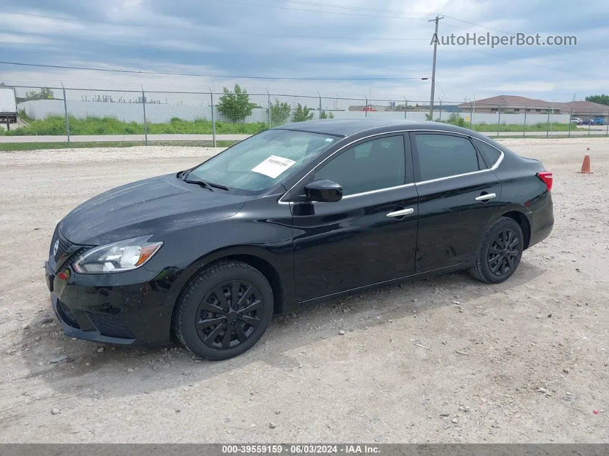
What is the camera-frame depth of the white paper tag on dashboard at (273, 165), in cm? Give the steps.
Edges: (251, 170), (295, 162)
Actual span across the view ≈ 37.0 cm
Apparent span = √((295 - 251)² + (170 - 162)²) = 45 px
Focal length ≈ 520 px
Distance = focal length × actual span / apparent span = 520 × 37.0 / 45 = 427.6 cm
